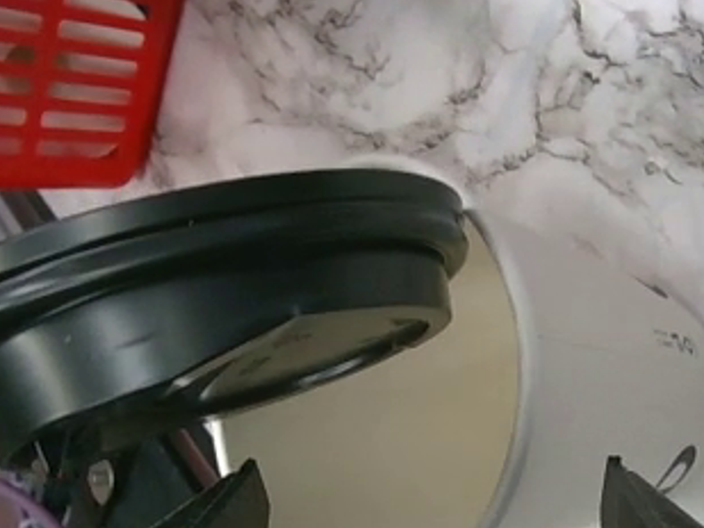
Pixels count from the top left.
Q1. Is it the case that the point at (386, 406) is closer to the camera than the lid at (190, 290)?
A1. No.

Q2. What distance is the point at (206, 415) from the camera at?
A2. 15.7 cm.

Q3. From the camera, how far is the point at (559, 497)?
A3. 16.5 cm.

